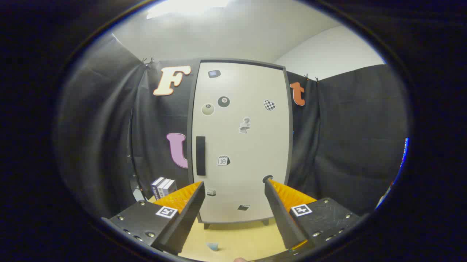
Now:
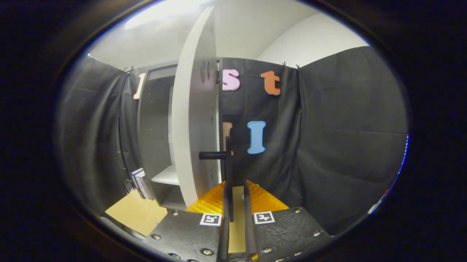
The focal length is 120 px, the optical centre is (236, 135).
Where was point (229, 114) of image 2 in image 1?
hidden
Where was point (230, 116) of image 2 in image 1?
hidden
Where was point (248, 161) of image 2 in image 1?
hidden
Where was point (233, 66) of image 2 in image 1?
hidden
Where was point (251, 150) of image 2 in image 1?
hidden
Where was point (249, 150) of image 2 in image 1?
hidden
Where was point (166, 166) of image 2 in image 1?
hidden
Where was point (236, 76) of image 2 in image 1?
hidden
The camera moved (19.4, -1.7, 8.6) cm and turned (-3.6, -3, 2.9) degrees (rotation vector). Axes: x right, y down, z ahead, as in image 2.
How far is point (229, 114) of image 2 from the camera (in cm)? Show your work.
In image 1: hidden, so can't triangulate
Depth by eye ≈ 86.3 cm
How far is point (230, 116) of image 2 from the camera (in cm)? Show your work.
In image 1: hidden, so can't triangulate
Depth by eye ≈ 86.6 cm
